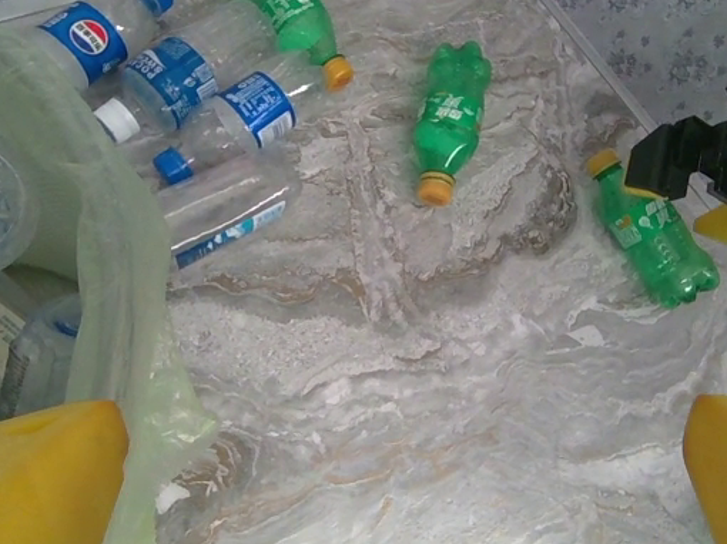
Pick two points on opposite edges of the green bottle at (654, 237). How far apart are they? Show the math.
Actual size ≈ 15.8 cm
Opposite edges: (600, 154), (694, 298)
Apparent size = √((694 - 600)² + (298 - 154)²) = 172 px
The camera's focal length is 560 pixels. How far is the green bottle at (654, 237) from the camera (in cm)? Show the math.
Depth = focal length · actual size / apparent size = 560 · 15.8 / 172 = 51.4 cm
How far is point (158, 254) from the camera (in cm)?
16.4
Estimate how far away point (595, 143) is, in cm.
60.3
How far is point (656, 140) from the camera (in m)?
0.46
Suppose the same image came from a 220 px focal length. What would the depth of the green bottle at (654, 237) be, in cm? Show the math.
Depth = focal length · actual size / apparent size = 220 · 15.8 / 172 = 20.2 cm
